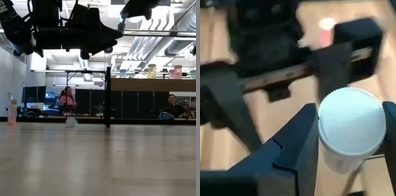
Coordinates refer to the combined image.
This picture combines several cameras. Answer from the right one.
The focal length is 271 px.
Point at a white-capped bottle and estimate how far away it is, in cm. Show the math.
Position in the image: (349, 122)
Endpoints: (340, 88), (363, 158)
Size in pixels = sqrt((363 - 340)^2 + (158 - 88)^2) = 74 px
Real size: about 2.6 cm
Distance = focal length * real size / size in pixels = 271 * 2.6 / 74 = 9.5 cm
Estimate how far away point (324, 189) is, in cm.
39.1
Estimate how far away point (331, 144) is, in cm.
8.9
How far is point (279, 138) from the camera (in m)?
0.074
